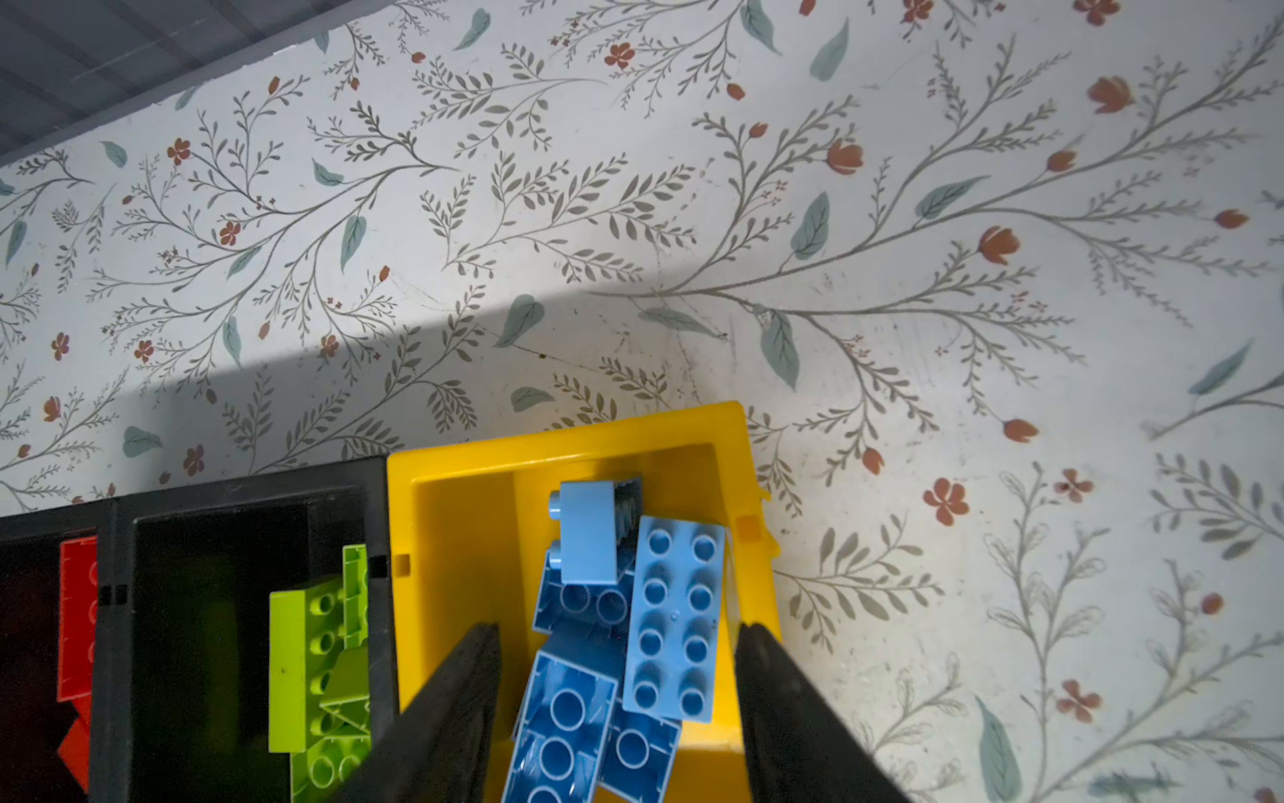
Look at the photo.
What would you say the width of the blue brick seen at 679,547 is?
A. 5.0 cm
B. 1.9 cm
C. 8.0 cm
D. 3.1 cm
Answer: D
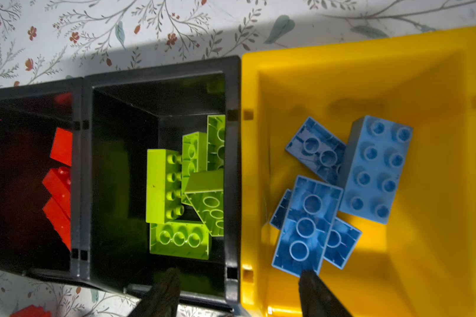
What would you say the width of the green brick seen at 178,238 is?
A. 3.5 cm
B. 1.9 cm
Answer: A
